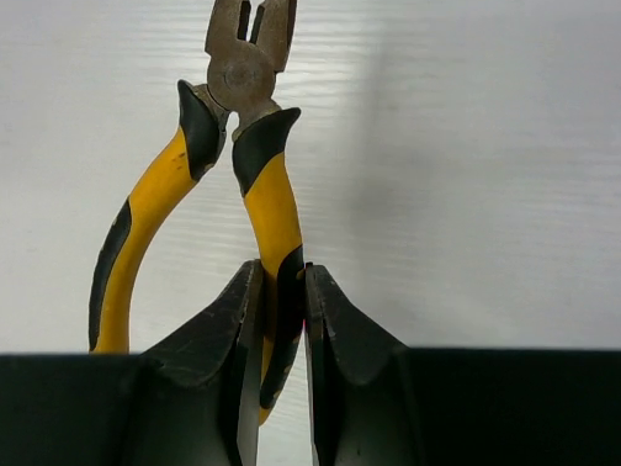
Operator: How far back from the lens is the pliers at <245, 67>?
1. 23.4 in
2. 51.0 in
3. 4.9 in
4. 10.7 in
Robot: 3
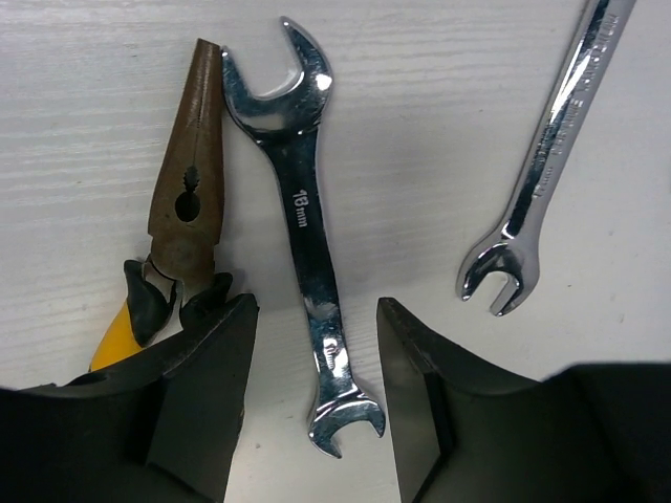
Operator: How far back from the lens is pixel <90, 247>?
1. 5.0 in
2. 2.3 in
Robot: 1
